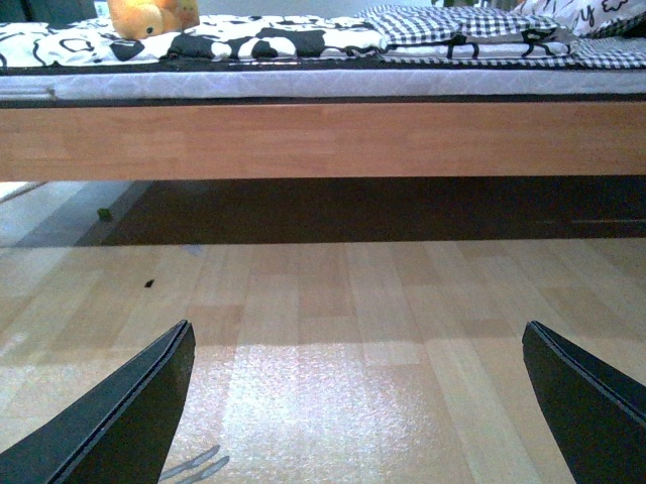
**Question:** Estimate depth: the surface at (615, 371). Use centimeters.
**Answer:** 8.0

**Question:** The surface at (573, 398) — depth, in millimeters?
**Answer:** 83

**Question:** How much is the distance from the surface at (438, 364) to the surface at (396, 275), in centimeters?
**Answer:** 30.3

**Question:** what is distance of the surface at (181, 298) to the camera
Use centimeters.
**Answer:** 97.9

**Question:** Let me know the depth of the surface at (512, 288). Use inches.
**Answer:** 39.4

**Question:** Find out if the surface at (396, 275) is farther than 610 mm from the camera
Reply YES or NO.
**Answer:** YES.

